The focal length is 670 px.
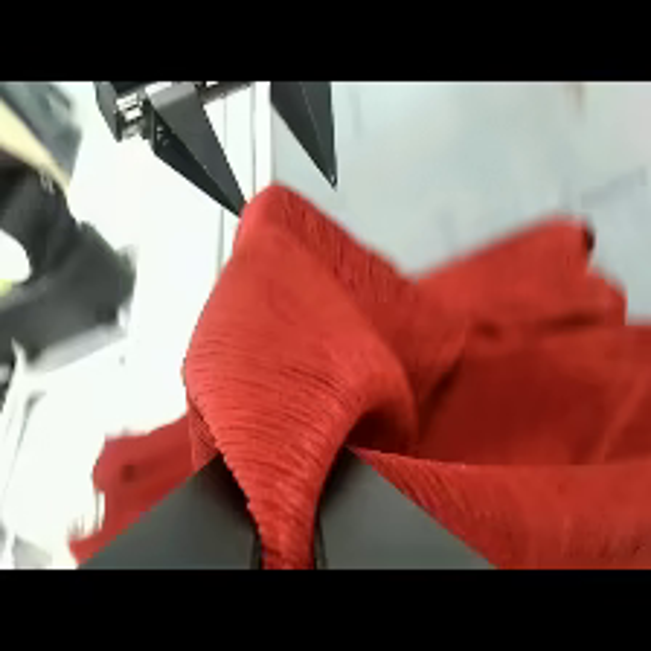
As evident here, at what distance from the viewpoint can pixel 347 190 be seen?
0.66 meters

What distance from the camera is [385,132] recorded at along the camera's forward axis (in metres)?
0.69

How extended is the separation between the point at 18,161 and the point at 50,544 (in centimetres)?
34.8

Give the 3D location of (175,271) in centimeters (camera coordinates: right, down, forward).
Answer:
(-11.6, -9.7, 71.9)

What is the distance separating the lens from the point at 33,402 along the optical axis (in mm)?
693

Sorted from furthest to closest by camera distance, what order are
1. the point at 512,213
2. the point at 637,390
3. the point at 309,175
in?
1. the point at 309,175
2. the point at 512,213
3. the point at 637,390

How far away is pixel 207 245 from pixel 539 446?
440 millimetres

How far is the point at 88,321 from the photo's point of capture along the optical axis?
69.1 cm

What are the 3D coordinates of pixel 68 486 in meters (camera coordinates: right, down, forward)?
(-0.187, 0.109, 0.582)

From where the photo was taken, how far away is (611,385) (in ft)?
1.25

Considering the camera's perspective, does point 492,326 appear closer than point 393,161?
Yes

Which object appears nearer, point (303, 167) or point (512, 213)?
point (512, 213)

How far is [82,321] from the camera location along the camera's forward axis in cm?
68.8

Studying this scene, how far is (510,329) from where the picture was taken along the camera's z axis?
427 mm

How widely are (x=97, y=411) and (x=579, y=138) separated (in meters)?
0.48

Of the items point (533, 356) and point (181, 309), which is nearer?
point (533, 356)

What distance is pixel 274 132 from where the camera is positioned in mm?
818

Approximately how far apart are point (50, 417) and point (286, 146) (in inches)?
15.86

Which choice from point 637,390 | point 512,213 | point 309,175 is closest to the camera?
point 637,390

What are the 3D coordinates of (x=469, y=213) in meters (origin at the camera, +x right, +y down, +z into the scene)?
(0.152, -0.121, 0.544)

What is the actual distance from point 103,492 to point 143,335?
0.673 feet

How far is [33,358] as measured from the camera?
28.38 inches

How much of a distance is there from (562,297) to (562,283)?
0.043 ft
